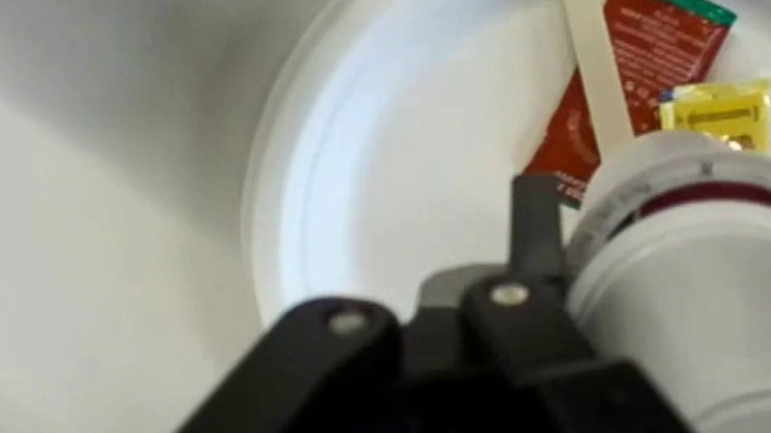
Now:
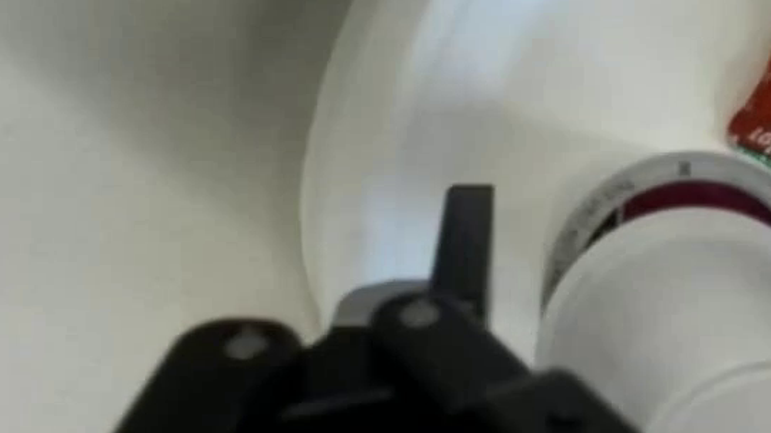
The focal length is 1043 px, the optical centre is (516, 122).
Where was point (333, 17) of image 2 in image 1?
[261, 107]
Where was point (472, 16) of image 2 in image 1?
[341, 113]
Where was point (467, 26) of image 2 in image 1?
[338, 120]
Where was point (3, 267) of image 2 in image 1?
[66, 260]
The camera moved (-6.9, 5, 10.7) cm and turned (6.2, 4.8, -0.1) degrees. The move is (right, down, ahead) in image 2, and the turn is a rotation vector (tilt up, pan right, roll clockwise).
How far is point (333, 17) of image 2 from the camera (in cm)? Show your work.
In image 1: (261, 107)
Lens distortion: small
Corrected for the turn = (261, 107) rotated by (-6.2, -4.8, 0.1) degrees = (165, 221)
Parallax in y = 221 − 17 = 204 px
Pixels from centre = 221 − 122 = 99 px
Depth = (focal length × move down − pixels from centre × move ahead) ÷ parallax = (1043 × 5 − 99 × 10.7) ÷ 204 = (5215 − 1059.3) ÷ 204 = 4155.7 ÷ 204 = 20.4 cm
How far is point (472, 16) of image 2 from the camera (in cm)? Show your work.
In image 1: (341, 113)
Lens distortion: small
Corrected for the turn = (341, 113) rotated by (-6.2, -4.8, 0.1) degrees = (248, 227)
Parallax in x = 248 − 472 = -224 px
Pixels from centre = 248 − 516 = -268 px
Depth = (focal length × move right − pixels from centre × move ahead) ÷ parallax = (1043 × (-6.9) − (-268) × 10.7) ÷ (-224) = (-7196.7 − (-2867.6)) ÷ (-224) = -4329.1 ÷ (-224) = 19.3 cm
